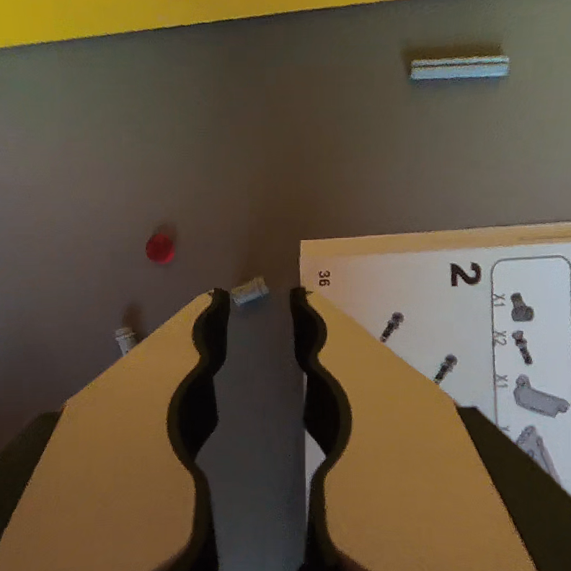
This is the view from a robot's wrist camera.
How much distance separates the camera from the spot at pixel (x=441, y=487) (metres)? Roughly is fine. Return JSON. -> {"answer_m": 0.08}
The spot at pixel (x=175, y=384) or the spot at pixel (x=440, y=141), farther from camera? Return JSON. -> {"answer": "spot at pixel (x=440, y=141)"}
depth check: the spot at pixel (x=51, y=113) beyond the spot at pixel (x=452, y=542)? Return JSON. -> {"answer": true}
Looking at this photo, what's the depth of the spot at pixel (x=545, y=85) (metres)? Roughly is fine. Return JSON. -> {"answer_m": 0.15}
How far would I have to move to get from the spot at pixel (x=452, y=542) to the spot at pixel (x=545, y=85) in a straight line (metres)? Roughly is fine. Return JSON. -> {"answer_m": 0.12}
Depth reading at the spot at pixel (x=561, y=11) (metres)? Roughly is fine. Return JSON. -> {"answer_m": 0.15}
